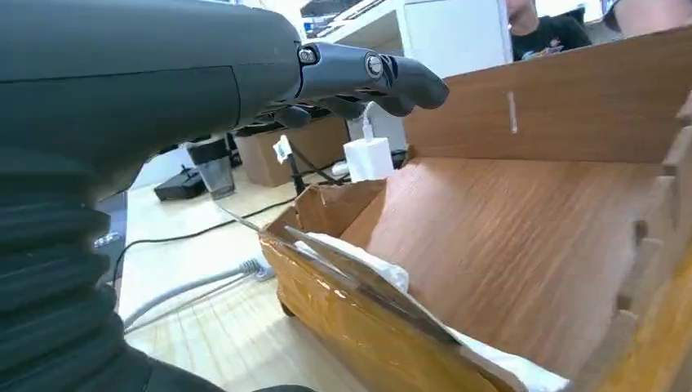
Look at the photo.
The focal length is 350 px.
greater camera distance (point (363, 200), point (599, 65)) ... point (363, 200)
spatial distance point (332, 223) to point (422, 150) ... 10 centimetres
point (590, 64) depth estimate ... 18 centimetres
